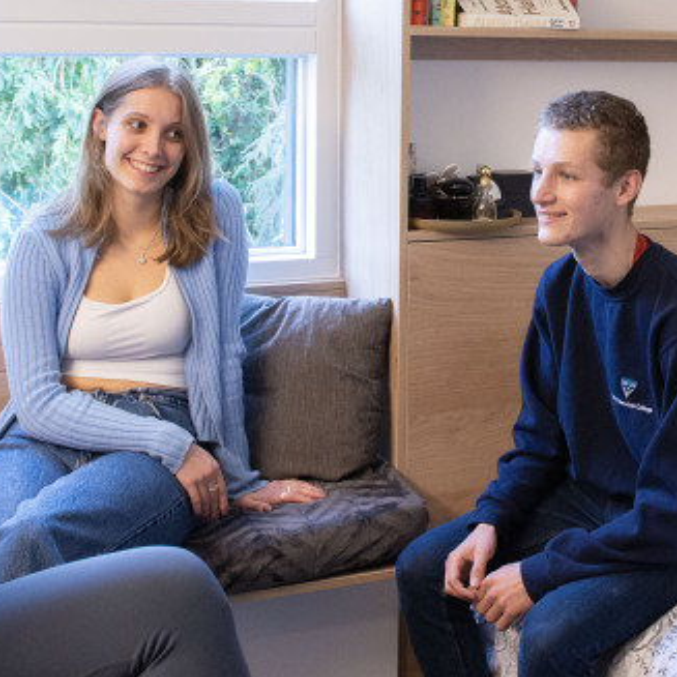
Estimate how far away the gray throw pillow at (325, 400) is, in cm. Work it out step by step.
Edges: (315, 296), (315, 482)
Real size ≈ 34.7 cm
Apparent size = 482 - 296 = 186 px
Focal length ≈ 1380 px
Distance = focal length × real size / apparent size = 1380 × 34.7 / 186 = 257.5 cm
